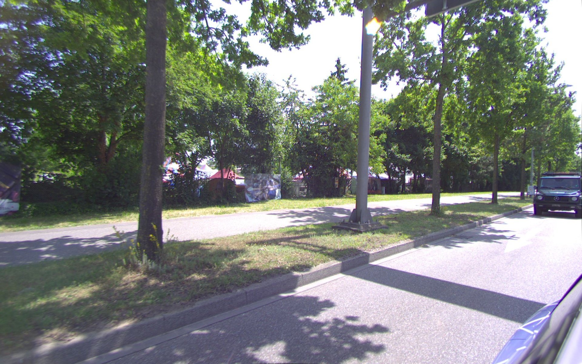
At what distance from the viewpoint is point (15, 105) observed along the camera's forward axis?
1080cm

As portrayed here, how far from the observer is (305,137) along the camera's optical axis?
85.6 feet

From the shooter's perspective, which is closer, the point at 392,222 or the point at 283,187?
the point at 392,222

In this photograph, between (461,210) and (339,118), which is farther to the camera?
(339,118)

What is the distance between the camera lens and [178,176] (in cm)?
1466

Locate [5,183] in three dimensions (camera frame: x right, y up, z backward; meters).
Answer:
(-8.87, -0.13, -9.48)

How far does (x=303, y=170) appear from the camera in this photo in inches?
962

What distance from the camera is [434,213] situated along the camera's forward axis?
11739 mm

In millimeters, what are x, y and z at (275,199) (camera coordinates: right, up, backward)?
(-746, -1297, -19805)

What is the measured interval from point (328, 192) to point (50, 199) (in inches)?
777

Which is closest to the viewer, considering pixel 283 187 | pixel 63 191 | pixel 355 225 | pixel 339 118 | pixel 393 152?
pixel 355 225

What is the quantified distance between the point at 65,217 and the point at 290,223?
6829mm

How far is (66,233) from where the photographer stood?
21.6ft

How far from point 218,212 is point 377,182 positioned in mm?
27339

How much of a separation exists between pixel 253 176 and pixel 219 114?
4898 mm

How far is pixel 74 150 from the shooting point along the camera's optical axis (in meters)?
12.2

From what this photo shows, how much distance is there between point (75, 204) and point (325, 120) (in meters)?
20.5

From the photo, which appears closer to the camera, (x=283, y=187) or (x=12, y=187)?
(x=12, y=187)

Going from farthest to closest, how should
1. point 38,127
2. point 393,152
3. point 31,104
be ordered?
1. point 393,152
2. point 38,127
3. point 31,104

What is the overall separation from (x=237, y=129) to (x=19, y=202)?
866 cm

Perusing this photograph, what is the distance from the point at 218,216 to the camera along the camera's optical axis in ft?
31.8

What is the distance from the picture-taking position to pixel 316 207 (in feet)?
43.4

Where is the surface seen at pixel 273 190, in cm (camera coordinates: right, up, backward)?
(-89, -78, -2008)
